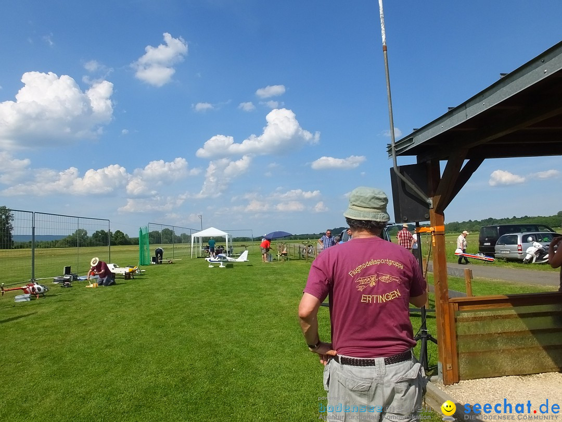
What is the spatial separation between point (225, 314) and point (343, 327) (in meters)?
7.06

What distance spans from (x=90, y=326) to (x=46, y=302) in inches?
153

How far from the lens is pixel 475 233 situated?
7094 cm

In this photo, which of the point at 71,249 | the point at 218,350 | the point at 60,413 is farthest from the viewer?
the point at 71,249

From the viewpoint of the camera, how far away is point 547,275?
45.8ft

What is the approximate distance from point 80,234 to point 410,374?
1847 centimetres

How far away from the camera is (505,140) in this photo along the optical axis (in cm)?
438

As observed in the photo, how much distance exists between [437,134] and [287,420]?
3.35 m

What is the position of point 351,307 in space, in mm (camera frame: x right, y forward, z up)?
(377, 1977, -514)

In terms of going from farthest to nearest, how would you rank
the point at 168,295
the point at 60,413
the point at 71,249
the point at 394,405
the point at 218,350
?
the point at 71,249 → the point at 168,295 → the point at 218,350 → the point at 60,413 → the point at 394,405

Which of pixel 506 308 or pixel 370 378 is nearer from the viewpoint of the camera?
pixel 370 378

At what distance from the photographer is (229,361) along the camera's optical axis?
554 centimetres

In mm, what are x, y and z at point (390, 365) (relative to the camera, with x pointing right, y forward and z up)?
(576, 1940, -814)

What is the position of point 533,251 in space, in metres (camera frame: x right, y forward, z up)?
(12.46, 18.25, -1.99)

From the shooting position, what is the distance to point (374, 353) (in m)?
1.95

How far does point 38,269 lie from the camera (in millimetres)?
15164

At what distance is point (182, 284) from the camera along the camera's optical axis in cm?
1409

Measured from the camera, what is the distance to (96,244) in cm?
1936

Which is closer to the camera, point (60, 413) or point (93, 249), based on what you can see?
point (60, 413)

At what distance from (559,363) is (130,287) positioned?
12763 mm

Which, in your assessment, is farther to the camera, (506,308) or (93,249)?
(93,249)

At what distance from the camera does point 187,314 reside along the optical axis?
8.70 meters

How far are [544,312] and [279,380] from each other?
3.39 m
